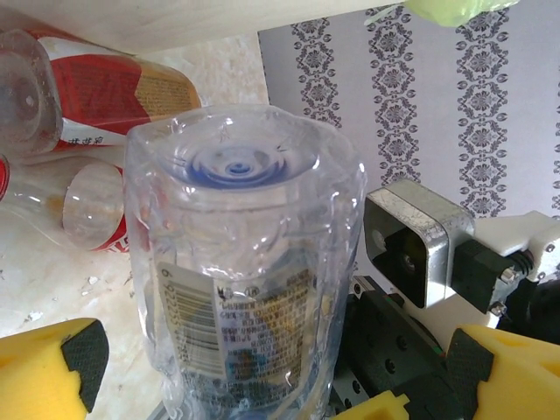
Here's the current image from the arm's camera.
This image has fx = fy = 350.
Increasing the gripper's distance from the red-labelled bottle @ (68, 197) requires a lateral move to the right.
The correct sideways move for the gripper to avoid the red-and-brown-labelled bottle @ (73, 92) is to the right.
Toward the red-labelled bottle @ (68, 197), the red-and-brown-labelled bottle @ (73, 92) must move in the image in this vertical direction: down.
